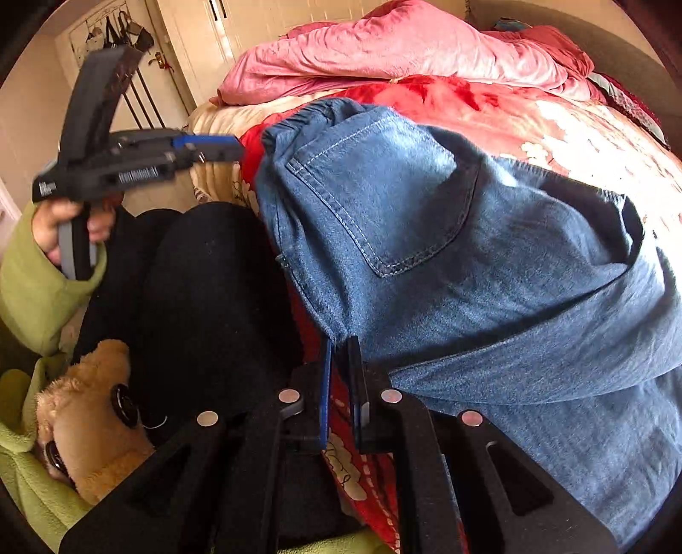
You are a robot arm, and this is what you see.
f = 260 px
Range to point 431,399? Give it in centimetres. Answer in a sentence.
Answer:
Seen from the camera, point 431,399 lies at a depth of 10.4cm.
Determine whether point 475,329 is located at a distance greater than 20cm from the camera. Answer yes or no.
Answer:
No
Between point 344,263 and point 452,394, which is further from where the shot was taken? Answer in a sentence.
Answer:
Of point 452,394 and point 344,263, the camera is farther from point 344,263.
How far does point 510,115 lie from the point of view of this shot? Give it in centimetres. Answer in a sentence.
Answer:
The camera is separated from point 510,115 by 22.9cm.
